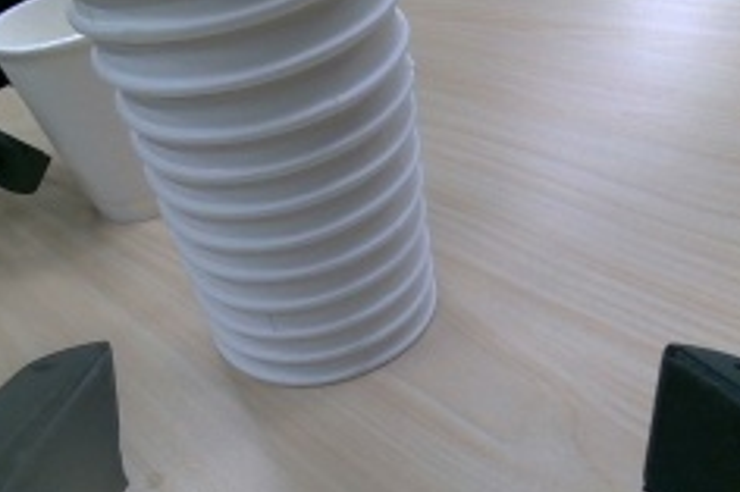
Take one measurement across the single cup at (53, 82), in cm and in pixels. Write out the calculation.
True size ≈ 10.9 cm
Edges: (18, 7), (118, 220)
Apparent size = √((118 − 18)² + (220 − 7)²) = 235 px
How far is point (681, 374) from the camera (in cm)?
8.8
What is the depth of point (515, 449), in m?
0.200
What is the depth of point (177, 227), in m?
0.208
